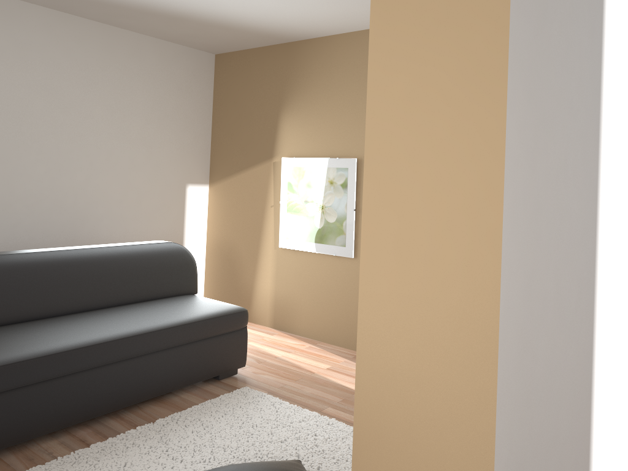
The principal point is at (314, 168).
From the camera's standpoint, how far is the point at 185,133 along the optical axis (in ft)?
17.4

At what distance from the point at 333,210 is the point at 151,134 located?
1856 mm

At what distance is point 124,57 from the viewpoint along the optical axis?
4.76 m

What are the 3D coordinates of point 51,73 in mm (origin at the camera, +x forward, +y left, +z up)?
(4260, 2074, 749)

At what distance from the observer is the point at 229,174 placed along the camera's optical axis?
5.37 metres

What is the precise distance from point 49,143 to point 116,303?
152 centimetres

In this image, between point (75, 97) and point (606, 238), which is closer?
point (606, 238)

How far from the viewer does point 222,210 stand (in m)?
5.41

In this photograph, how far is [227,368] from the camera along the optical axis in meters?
3.61

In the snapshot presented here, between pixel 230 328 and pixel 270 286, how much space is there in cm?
140

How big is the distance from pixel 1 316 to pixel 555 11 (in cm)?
316

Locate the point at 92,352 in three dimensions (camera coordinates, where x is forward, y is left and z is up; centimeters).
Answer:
(281, 115, -96)

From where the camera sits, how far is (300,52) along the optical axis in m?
4.87

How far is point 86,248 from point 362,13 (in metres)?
2.57

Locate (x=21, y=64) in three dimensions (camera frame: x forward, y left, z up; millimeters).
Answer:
(4084, 2211, 792)

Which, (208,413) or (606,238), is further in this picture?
(208,413)

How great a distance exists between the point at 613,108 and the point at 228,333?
112 inches

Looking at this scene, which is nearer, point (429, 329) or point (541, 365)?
point (429, 329)

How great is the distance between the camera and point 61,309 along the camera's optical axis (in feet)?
10.7

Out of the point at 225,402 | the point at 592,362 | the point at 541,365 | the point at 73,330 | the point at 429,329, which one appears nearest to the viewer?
the point at 429,329

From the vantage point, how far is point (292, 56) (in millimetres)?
4926

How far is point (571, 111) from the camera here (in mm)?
1137

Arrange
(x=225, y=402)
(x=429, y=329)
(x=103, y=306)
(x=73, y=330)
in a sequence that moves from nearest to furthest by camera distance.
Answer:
(x=429, y=329)
(x=73, y=330)
(x=225, y=402)
(x=103, y=306)
